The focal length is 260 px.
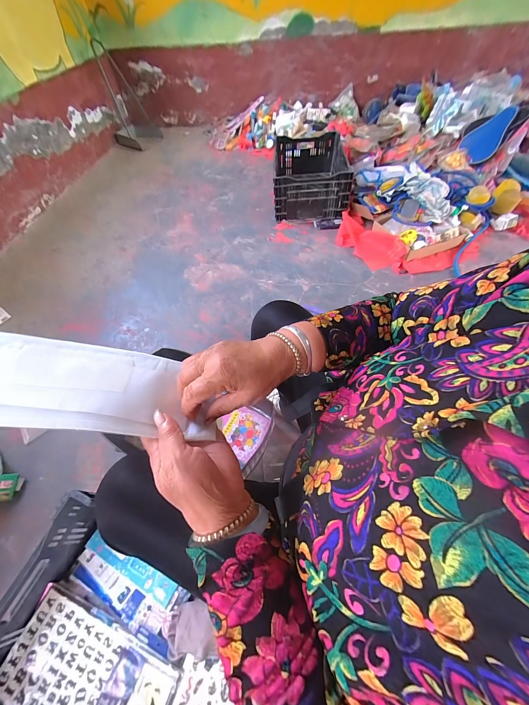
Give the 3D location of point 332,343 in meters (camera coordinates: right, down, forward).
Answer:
(0.080, -0.010, 0.306)

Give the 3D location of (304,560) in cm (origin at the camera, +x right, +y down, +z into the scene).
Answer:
(3.3, 17.1, 21.3)

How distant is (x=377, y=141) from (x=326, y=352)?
1.950 m

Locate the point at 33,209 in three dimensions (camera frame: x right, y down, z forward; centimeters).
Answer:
(-160.1, -99.0, 179.2)

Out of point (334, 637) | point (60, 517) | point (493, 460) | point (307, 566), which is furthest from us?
point (60, 517)

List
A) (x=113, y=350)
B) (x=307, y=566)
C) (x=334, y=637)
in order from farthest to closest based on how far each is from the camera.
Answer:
(x=113, y=350)
(x=307, y=566)
(x=334, y=637)

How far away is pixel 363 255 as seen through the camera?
4.254 ft

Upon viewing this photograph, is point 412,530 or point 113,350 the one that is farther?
point 113,350

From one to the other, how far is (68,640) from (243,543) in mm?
710

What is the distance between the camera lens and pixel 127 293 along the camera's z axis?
129.7cm

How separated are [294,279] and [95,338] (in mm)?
925

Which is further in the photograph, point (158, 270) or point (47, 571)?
point (158, 270)

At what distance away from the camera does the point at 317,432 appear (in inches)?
12.15

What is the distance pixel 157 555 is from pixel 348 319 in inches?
15.41

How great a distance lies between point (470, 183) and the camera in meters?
1.403

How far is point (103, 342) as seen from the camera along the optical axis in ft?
3.629

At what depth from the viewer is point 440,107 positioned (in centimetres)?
158.2

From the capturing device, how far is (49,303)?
1.296 metres

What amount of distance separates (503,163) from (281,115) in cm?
171.9

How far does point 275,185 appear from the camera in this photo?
4.449 feet

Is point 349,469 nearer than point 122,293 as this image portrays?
Yes

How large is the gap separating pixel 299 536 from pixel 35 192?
260.1cm

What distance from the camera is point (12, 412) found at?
0.709 ft
